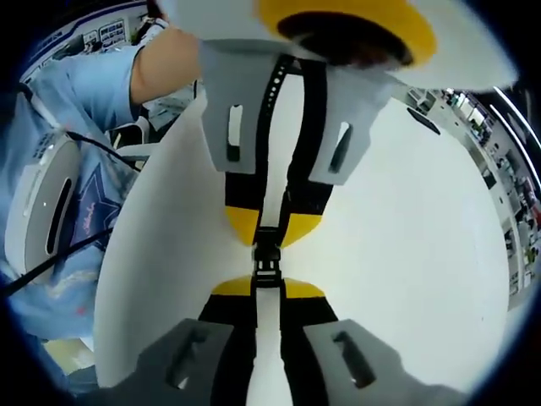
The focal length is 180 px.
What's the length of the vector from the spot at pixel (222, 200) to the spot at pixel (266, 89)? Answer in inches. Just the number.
4.5
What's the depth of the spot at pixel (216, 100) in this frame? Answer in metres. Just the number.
0.061
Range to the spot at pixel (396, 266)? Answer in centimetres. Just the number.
13.6
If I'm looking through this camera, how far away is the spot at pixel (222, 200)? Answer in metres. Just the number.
0.157
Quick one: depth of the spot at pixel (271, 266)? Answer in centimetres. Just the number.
12.8
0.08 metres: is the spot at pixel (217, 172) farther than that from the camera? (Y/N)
Y
